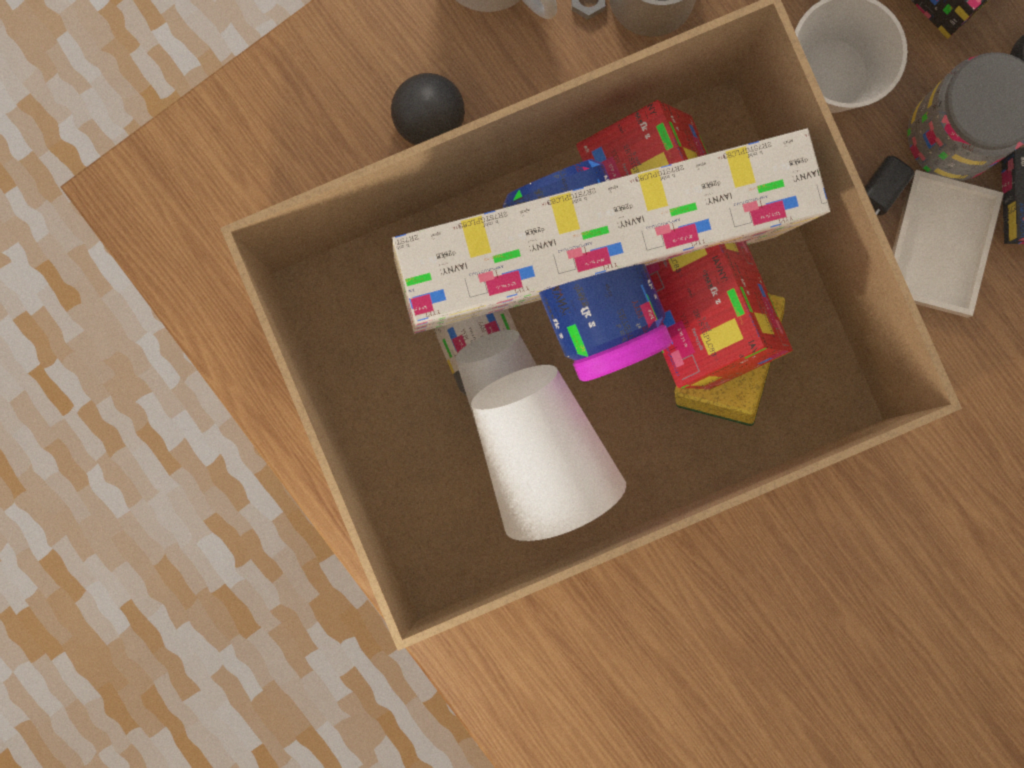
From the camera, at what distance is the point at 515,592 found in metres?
1.191

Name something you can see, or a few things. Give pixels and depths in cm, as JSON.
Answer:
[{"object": "tray", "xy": [945, 241], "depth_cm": 142.5}, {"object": "charger", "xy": [887, 183], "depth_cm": 140.2}]

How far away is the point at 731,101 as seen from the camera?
4.699 ft

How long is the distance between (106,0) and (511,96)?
2.589 ft

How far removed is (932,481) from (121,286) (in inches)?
38.95

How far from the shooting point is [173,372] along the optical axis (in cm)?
202.2

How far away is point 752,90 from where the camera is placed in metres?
1.385

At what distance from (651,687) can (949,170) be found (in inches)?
17.88

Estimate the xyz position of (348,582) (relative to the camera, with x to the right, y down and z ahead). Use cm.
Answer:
(-17.9, 21.7, 200.7)

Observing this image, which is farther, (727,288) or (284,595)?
(284,595)

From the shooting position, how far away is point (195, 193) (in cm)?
142.9

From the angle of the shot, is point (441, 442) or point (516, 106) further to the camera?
point (441, 442)

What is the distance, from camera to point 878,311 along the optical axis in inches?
50.70

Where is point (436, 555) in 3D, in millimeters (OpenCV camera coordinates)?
(-58, 132, 1408)

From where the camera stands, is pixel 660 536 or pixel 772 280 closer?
pixel 660 536

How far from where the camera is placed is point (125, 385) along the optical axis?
6.629ft

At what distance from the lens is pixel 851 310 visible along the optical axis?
1368 mm

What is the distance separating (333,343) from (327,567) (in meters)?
0.636
